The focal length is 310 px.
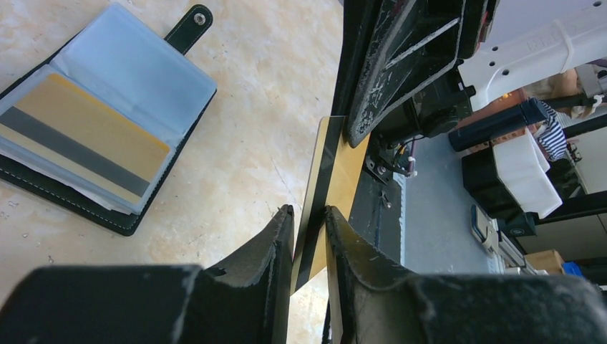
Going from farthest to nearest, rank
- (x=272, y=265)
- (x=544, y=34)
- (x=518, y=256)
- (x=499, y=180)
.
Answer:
(x=518, y=256) → (x=499, y=180) → (x=544, y=34) → (x=272, y=265)

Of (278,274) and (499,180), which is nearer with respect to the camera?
(278,274)

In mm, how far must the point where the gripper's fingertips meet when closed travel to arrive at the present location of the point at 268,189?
169

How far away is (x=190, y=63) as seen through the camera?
26.3 centimetres

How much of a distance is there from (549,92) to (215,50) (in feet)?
4.528

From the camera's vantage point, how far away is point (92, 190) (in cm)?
19.3

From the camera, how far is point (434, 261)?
1.689 ft

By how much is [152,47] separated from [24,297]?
25.9 cm

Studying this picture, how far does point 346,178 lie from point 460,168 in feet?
2.380

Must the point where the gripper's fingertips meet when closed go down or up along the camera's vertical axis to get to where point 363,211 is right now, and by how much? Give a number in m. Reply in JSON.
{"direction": "down", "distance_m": 0.034}

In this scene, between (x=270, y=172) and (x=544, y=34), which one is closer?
(x=270, y=172)

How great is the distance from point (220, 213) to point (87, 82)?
13.6 cm

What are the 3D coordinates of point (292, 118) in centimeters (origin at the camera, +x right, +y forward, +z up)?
(-2.0, 37.8, 6.5)

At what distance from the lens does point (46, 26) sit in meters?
0.216

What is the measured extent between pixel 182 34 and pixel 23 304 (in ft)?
0.987

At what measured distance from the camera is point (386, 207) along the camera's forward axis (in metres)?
0.454

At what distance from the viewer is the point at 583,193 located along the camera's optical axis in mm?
3949

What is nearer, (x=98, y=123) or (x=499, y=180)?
(x=98, y=123)

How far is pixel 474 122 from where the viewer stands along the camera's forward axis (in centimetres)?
76.2

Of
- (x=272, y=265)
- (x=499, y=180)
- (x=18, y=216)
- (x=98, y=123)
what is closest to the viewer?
(x=272, y=265)

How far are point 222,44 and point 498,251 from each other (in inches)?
29.94

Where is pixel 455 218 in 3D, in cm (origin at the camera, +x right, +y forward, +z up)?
(30.6, 64.0, -9.7)

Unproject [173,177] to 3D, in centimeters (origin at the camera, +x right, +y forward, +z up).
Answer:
(-10.8, 24.7, -0.4)

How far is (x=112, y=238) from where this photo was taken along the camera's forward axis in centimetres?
20.3

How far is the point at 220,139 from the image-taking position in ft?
0.959

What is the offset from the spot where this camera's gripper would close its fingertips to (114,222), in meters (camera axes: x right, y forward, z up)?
(-0.128, 0.053, -0.014)

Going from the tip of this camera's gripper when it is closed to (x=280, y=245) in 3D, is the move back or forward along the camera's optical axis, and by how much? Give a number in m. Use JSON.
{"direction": "back", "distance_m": 0.052}
